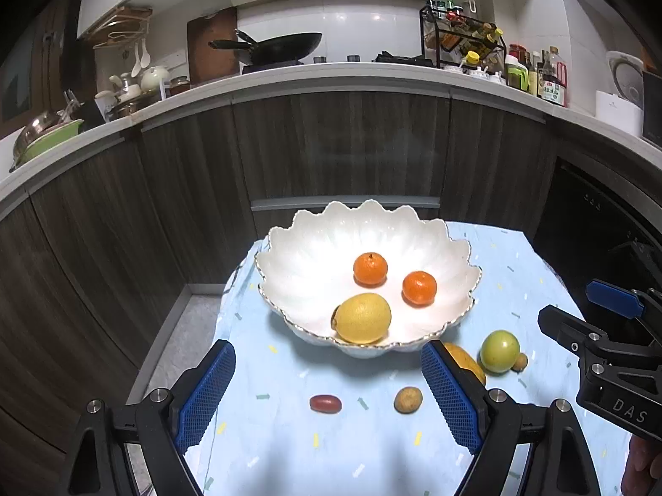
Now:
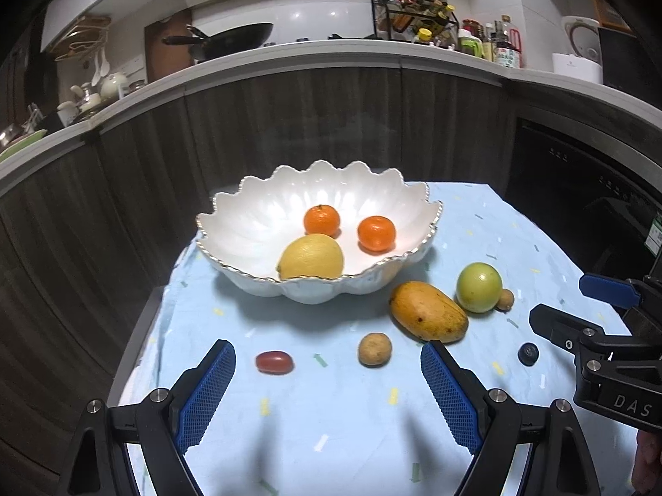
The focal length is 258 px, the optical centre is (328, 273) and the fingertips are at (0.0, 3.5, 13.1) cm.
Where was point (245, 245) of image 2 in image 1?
[298, 284]
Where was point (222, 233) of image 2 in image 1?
[277, 272]
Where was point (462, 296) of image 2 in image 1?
[484, 359]
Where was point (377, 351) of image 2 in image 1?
[410, 403]
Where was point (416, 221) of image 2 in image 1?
[455, 277]
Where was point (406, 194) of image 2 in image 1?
[449, 248]
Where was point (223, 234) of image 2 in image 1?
[278, 273]
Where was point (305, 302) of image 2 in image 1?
[357, 357]
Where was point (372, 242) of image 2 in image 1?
[415, 297]
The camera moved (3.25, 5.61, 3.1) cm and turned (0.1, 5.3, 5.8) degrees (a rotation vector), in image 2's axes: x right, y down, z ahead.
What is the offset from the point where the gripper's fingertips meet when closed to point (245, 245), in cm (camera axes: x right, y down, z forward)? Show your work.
Same point in image 1: (298, 284)
Lens distortion: small
With the camera's turn undone = (298, 284) rotated by (-0.1, -5.3, -5.8) degrees = (275, 289)
Disparity in y = 289 - 245 = 44 px
Pixels from centre = 289 - 273 = 16 px
Depth = (focal length · move down - pixels from centre · move ahead) / disparity = (258 · 5.61 - 16 · 3.1) / 44 = (1447.38 - 49.6) / 44 = 1397.78 / 44 = 31.8 cm
Right of the camera ≈ -10.5 cm
Down from the camera ≈ -3.6 cm
Offset = (right, down, depth) - fingertips = (-10.5, -3.6, 31.8) - (0.0, 3.5, 13.1) = (-10.5, -7.1, 18.7) cm
Would the fingertips close on that exact spot? no
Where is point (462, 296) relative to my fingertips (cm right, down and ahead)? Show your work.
Same point in image 1: (484, 359)
Lens distortion: too large to triangulate
Depth ≈ 21.8 cm
Right of the camera ≈ 12.5 cm
Down from the camera ≈ 2.1 cm
Offset = (right, down, depth) - fingertips = (12.5, 2.1, 21.8) - (0.0, 3.5, 13.1) = (12.5, -1.4, 8.7) cm
Would the fingertips close on that exact spot? no
